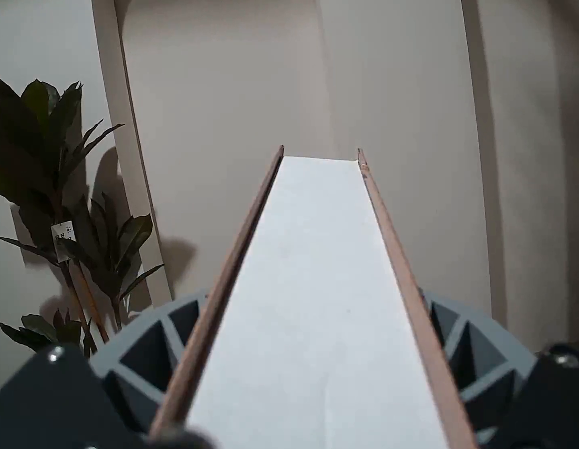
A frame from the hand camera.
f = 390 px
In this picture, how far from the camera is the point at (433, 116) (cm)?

130.8 cm

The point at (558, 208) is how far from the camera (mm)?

1559 mm

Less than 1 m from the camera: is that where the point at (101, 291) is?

No

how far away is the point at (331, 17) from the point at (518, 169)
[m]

0.999 m

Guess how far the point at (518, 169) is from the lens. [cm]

152.7 cm

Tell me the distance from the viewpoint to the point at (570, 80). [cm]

142.2 cm

